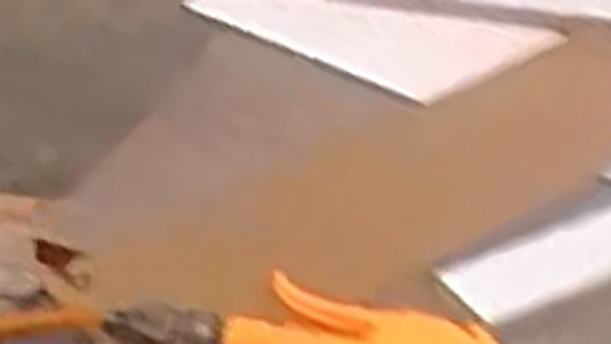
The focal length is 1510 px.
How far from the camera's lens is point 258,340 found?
2.569ft

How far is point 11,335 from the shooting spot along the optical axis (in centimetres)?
79.2

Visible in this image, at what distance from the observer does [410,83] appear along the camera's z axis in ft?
3.63

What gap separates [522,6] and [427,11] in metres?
0.07

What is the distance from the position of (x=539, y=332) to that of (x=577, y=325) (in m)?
0.02

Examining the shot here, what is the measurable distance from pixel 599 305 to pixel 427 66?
30.5 cm

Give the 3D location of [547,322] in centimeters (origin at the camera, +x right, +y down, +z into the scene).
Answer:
(13.0, 8.1, 82.3)

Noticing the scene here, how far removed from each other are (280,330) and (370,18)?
38.1cm

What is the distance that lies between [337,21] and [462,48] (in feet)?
0.30

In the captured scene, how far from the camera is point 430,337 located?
2.531 feet

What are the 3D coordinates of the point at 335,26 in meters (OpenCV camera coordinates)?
(0.021, -0.106, 1.109)

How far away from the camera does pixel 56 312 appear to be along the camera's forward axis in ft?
2.63

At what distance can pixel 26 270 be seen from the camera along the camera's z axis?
67.25 inches

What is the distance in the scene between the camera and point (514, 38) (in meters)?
1.07

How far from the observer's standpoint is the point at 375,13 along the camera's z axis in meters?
1.10

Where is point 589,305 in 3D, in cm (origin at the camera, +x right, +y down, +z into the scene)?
(15.5, 7.3, 83.9)

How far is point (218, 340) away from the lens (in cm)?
76.9

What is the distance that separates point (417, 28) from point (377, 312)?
1.179ft
